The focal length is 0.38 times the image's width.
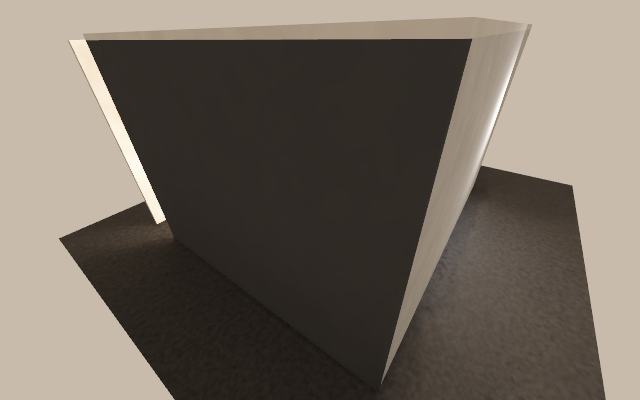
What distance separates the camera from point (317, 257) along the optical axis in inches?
65.81

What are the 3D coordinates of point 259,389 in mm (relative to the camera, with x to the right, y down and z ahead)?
(-494, 1548, 2070)

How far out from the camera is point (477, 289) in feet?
9.259

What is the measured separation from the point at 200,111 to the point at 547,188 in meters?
5.675

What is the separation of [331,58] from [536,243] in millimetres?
3918

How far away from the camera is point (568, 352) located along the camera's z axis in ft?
7.414

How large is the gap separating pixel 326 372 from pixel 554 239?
3530mm

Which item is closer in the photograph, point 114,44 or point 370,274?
point 370,274

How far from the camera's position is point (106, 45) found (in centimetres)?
211.4

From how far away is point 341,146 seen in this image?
1144 mm

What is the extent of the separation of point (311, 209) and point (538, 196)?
4.758 m

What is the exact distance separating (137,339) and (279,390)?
1.482 metres

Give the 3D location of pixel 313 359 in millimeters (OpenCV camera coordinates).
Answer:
(-58, 1417, 2251)

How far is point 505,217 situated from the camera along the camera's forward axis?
12.736 ft

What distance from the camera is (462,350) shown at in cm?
229.1

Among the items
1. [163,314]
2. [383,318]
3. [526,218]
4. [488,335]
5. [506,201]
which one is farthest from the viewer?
[506,201]

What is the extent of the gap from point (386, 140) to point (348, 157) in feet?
0.669

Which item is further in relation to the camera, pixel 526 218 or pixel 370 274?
pixel 526 218

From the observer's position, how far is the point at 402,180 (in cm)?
103.9

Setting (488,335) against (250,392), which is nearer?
(250,392)

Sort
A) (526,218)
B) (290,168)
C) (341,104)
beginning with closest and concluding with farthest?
(341,104), (290,168), (526,218)

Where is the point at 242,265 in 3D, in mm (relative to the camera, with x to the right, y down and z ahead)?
(-779, 659, 2548)

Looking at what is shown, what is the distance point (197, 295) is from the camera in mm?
2826
